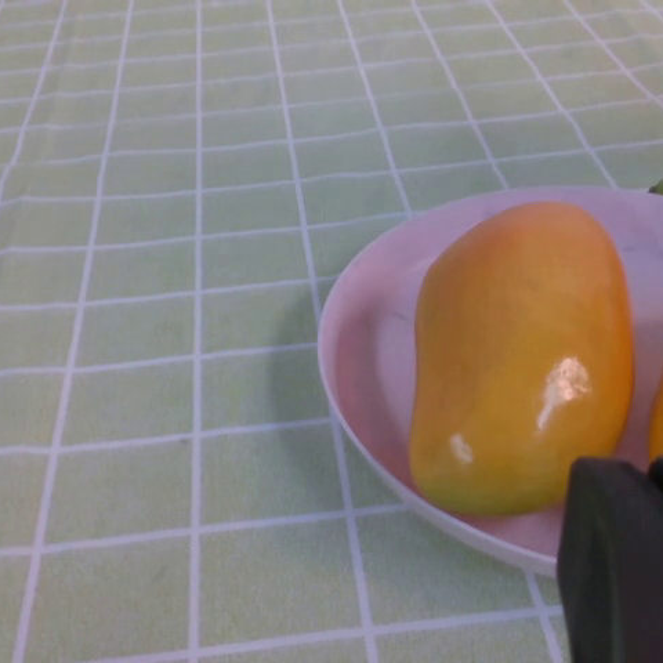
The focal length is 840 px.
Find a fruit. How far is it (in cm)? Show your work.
Location: (525, 337)
Endpoints: (417, 353), (633, 364)
Size in pixels = √((633 − 417)² + (364 − 353)²) = 216 px
True size ≈ 6.3 cm
Depth = focal length × true size ÷ size in pixels = 840 × 6.3 ÷ 216 = 24.5 cm
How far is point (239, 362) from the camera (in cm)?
31.7
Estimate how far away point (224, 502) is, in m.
0.269
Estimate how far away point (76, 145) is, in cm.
45.0
